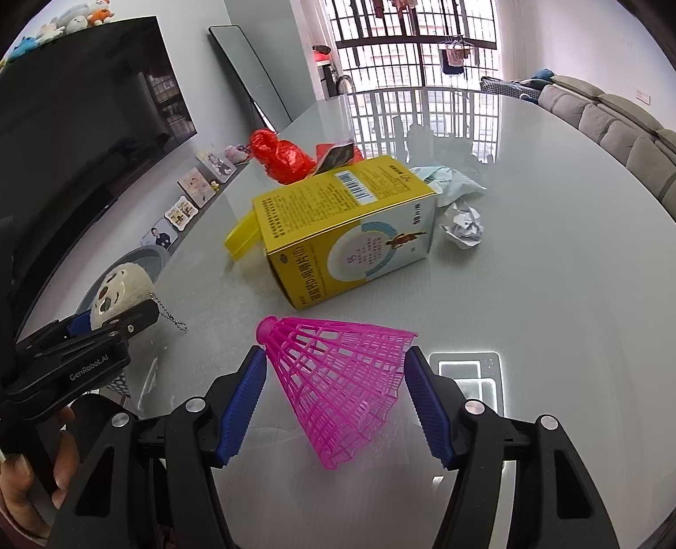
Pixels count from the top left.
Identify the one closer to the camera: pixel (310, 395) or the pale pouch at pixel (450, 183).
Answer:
Pixel (310, 395) is the nearer one.
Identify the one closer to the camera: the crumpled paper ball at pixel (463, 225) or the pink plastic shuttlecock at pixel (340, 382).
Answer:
The pink plastic shuttlecock is the nearer one.
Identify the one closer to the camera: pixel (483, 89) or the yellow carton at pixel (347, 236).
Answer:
The yellow carton at pixel (347, 236) is the nearer one.
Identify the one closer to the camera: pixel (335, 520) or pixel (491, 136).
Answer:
Pixel (335, 520) is the nearer one.
